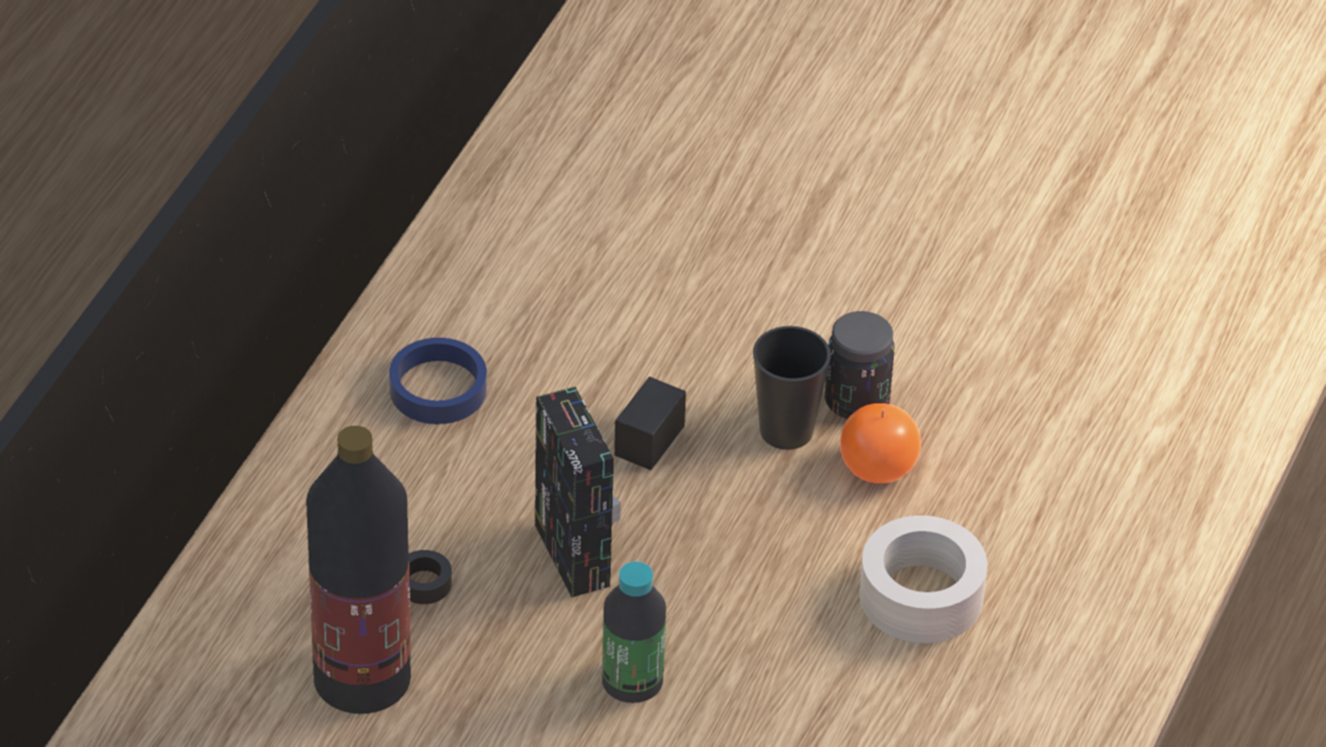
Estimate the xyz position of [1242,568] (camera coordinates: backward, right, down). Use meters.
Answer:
(-4.309, 0.541, 0.182)

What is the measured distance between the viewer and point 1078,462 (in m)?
4.37

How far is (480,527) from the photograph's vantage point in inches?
168.95

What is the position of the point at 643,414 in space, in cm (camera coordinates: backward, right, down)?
(-433.1, -1.8, 3.9)

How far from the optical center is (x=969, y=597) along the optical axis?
418.4 centimetres

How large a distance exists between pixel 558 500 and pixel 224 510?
13.07 inches

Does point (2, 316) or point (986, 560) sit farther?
point (2, 316)

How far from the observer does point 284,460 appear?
14.255 ft

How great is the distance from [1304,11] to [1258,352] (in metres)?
0.52

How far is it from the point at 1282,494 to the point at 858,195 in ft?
3.84

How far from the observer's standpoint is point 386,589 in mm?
4022

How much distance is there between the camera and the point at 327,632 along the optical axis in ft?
13.33

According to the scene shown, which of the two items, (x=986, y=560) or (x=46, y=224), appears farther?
(x=46, y=224)

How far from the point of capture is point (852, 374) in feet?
14.27

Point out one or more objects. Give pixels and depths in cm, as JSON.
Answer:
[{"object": "cup", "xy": [789, 384], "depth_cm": 429.4}]

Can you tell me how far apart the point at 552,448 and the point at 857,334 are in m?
0.35

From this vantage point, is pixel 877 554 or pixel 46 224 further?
pixel 46 224

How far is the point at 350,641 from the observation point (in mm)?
4059
